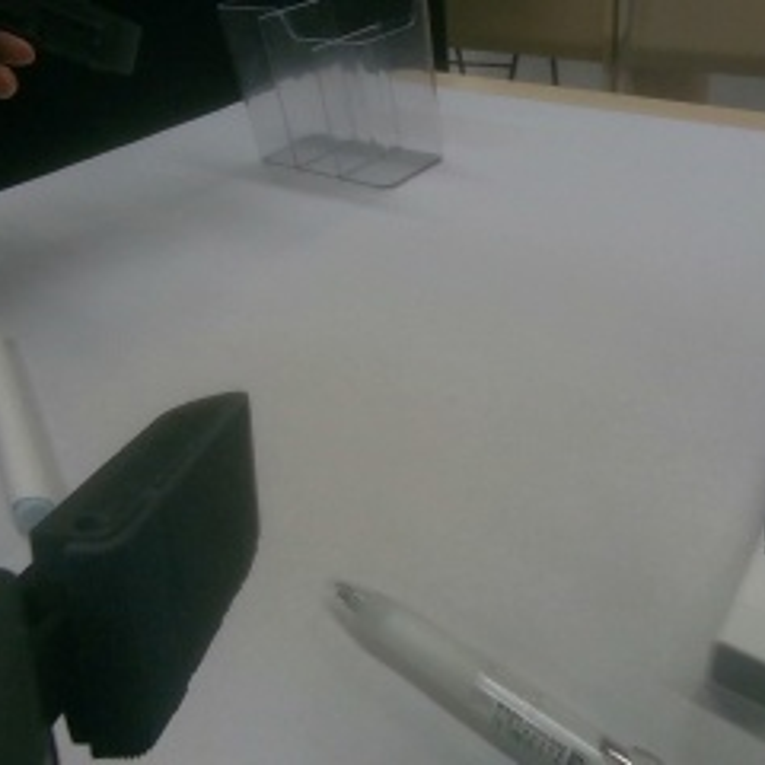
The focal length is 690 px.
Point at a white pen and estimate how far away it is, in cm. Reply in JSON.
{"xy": [540, 734], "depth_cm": 16.5}
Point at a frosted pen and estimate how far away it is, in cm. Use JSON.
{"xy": [33, 486], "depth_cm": 23.6}
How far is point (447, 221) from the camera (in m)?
0.388
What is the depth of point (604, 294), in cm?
31.3
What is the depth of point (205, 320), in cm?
33.1
